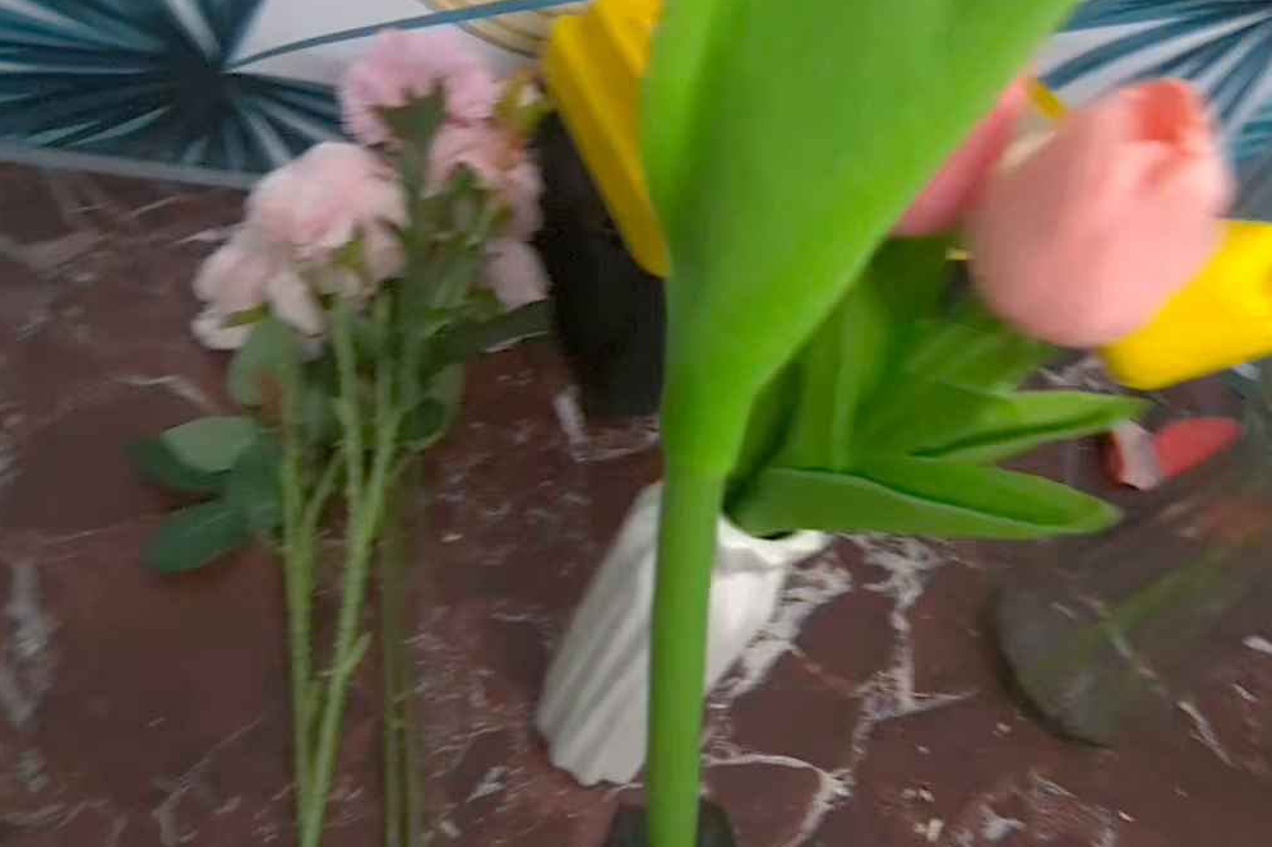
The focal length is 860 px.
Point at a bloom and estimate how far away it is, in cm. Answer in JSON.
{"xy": [1099, 212], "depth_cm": 14.2}
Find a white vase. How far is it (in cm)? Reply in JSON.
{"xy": [588, 717], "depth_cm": 34.4}
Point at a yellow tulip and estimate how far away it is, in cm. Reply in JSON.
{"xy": [1235, 318], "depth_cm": 18.8}
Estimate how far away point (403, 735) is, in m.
0.363
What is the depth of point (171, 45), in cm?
49.9
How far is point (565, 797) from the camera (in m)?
0.373
